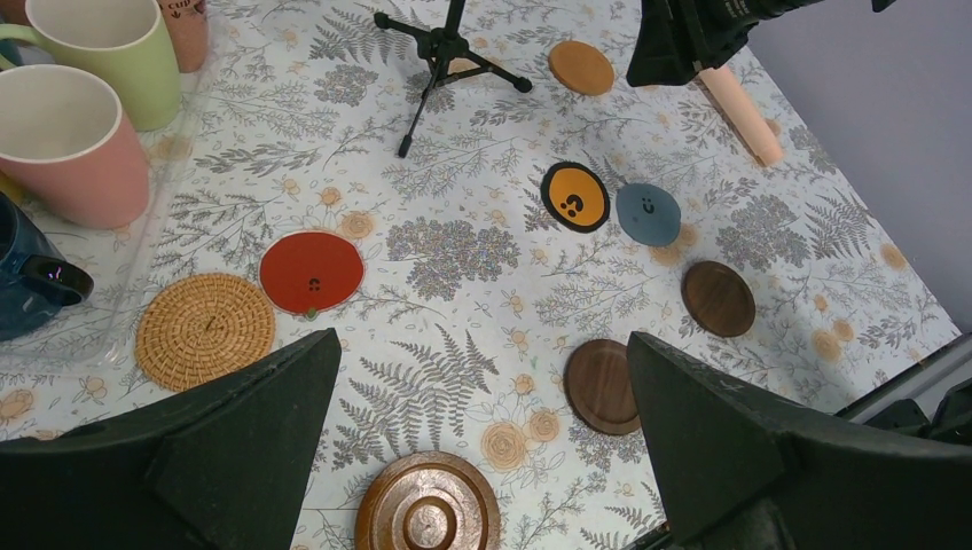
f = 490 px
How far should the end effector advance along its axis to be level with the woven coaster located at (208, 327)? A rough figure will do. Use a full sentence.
The gripper's remaining advance to be level with the woven coaster located at (208, 327) is 14 centimeters.

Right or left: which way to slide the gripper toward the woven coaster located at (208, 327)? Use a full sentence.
Horizontally, the woven coaster located at (208, 327) is offset from the gripper to the left.

